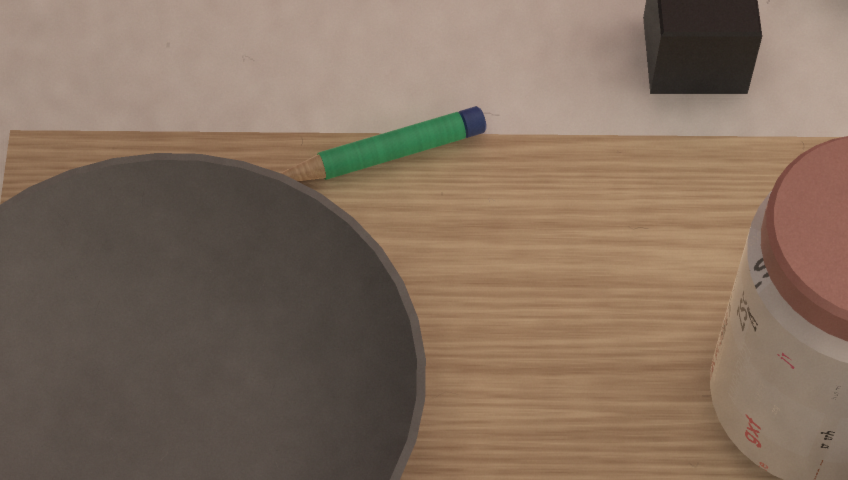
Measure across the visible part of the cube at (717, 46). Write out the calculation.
True span ≈ 4.5 cm
Edge pixels: (646, 46), (759, 46)
Span in the image = 759 - 646 = 113 px
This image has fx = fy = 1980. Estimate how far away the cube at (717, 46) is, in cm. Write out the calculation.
Distance = focal length * true span / span in the image = 1980 * 4.5 / 113 = 78.8 cm
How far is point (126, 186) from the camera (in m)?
0.71
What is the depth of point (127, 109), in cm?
76.9
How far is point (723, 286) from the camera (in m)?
0.73
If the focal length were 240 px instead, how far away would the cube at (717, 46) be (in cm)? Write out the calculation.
Distance = focal length * true span / span in the image = 240 * 4.5 / 113 = 9.6 cm
